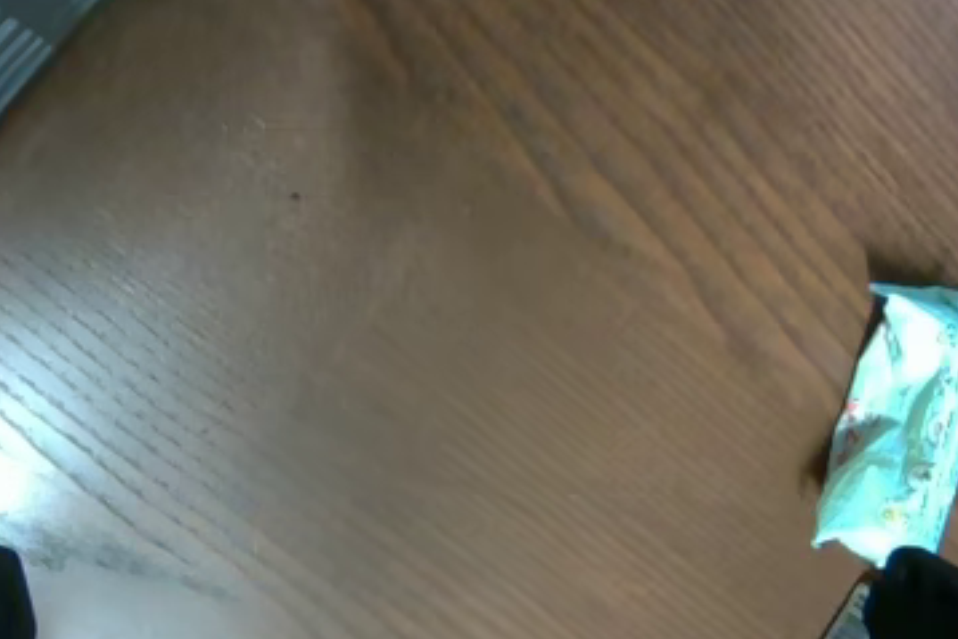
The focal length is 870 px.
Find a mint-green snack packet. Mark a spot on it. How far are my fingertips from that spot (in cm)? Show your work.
Where the fingertips would meet: pixel (433, 601), depth: about 9.5 cm
Mint-green snack packet: pixel (932, 356), depth: about 33.2 cm
Ahead = object depth - fingertip depth = 33.2 - 9.5 = 23.7 cm
Right of the fingertips: about 18.9 cm
Down from the fingertips: about -0.9 cm
Total distance = sqrt(ahead^2 + right^2 + down^2) = sqrt(23.7^2 + 18.9^2 + (-0.9)^2) = 30.3 cm
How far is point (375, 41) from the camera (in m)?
0.296
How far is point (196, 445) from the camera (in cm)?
29.8
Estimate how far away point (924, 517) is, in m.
0.335
